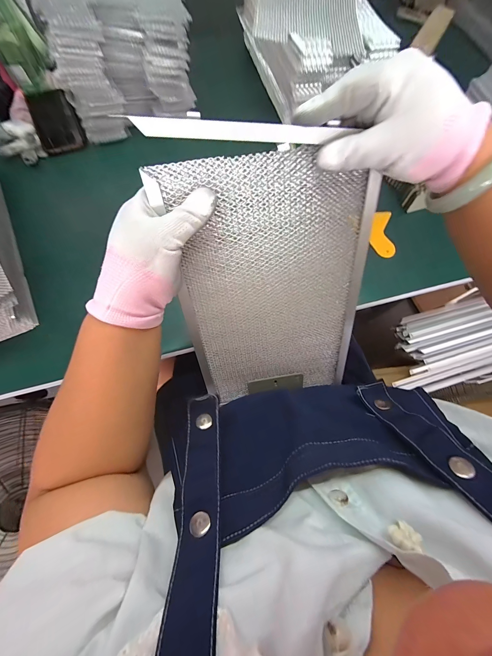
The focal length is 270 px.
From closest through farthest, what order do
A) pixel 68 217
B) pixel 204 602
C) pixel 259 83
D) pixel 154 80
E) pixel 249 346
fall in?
pixel 204 602
pixel 249 346
pixel 154 80
pixel 68 217
pixel 259 83

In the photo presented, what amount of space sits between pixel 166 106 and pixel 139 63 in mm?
70

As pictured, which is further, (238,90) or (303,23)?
(238,90)

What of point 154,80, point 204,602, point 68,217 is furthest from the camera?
point 68,217

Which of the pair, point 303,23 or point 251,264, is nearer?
point 251,264

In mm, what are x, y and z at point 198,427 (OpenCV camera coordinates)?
(-43, 90, 240)

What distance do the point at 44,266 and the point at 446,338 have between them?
84.4cm

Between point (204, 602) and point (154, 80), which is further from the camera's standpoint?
point (154, 80)

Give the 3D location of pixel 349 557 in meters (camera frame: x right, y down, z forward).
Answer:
(0.057, 0.127, 0.147)

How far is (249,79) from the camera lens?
641 millimetres

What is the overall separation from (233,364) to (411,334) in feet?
1.494

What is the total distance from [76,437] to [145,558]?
117 millimetres

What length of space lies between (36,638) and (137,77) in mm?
716

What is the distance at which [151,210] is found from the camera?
0.220 meters

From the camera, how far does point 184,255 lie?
0.256 m

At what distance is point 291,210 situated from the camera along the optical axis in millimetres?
249

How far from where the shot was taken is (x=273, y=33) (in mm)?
473

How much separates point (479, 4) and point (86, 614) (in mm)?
1328

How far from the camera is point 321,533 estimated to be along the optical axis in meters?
0.161

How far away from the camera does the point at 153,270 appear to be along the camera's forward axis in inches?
8.35

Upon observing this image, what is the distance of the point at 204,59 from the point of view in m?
0.646

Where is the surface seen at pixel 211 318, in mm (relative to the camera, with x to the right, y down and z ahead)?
(-40, -11, 311)

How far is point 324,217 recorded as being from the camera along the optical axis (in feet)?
0.849
